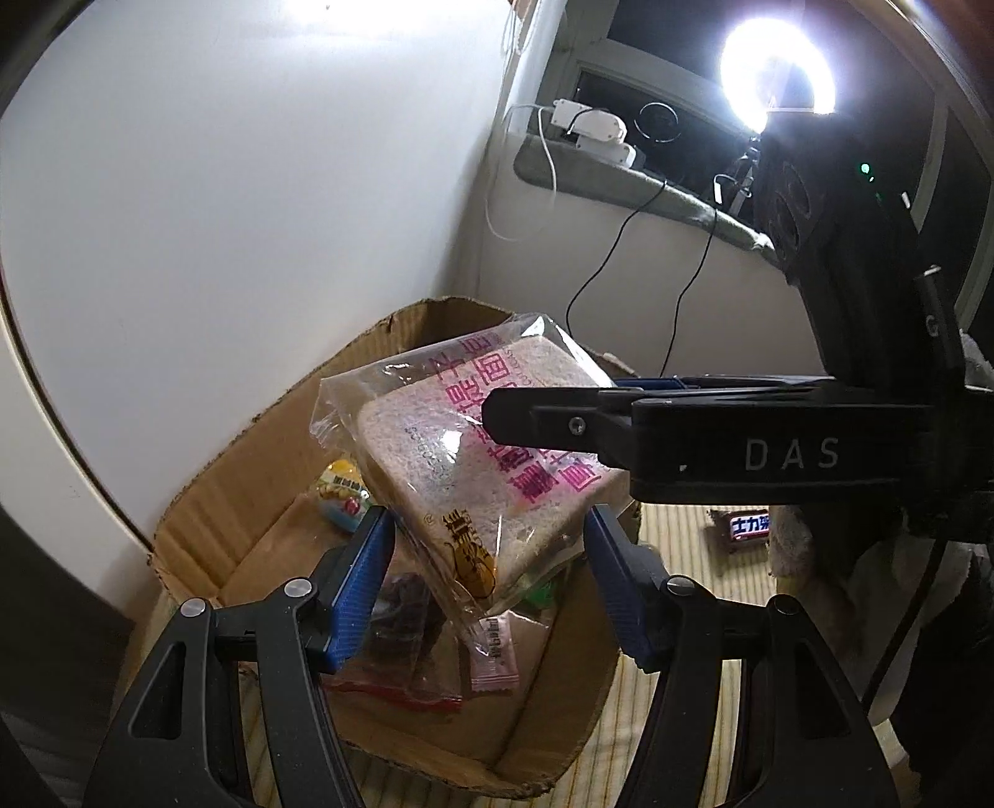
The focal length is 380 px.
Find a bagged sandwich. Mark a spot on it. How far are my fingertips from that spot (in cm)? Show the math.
Where the fingertips would meet: pixel (489, 512), depth ≈ 13.1 cm
Bagged sandwich: pixel (491, 517), depth ≈ 11.1 cm
Ahead = object depth − fingertip depth = 11.1 − 13.1 = -2.0 cm
Right of the fingertips ≈ 0.1 cm
Down from the fingertips ≈ -0.4 cm
Total distance = √(ahead² + right² + down²) = √((-2.0)² + 0.1² + (-0.4)²) = 2.0 cm
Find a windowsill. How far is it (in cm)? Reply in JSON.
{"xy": [584, 178], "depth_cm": 49.6}
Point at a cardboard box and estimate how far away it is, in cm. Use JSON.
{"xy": [240, 531], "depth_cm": 14.8}
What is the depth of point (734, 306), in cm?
55.3
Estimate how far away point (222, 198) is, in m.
0.122
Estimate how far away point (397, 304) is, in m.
0.425
